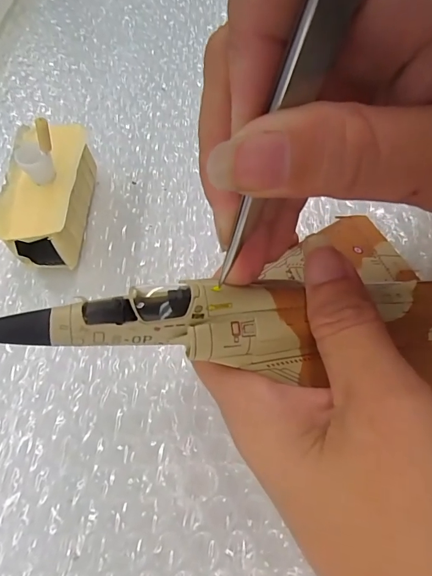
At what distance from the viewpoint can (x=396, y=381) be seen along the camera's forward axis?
9.3 cm

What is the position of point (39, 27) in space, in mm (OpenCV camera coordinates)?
(-139, -206, 306)

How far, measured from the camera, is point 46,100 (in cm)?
25.6

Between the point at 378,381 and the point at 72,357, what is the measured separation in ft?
0.394

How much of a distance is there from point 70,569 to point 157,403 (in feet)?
0.182

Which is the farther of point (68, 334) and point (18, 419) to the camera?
point (18, 419)

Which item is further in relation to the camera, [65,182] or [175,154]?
[175,154]

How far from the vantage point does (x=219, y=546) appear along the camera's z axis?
131 mm

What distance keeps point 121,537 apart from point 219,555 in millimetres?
32

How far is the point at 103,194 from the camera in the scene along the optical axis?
0.695 feet

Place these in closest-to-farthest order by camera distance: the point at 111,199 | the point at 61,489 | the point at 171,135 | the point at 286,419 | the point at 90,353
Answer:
the point at 286,419 → the point at 61,489 → the point at 90,353 → the point at 111,199 → the point at 171,135

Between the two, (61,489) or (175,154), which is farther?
(175,154)

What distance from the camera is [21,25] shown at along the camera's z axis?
311 millimetres

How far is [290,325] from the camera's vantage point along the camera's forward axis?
12.1cm

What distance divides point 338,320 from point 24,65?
29.2 cm

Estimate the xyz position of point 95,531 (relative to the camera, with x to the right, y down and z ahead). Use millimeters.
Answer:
(-39, 79, 135)

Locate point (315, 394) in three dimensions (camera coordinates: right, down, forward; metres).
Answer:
(0.027, 0.029, 0.110)

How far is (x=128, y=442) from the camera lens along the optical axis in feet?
0.486

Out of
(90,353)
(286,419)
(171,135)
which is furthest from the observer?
(171,135)

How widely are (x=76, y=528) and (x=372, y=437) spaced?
0.104 metres

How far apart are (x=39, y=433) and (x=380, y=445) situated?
12.1 cm

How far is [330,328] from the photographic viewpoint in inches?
4.29

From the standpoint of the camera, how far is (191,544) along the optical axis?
0.132 metres
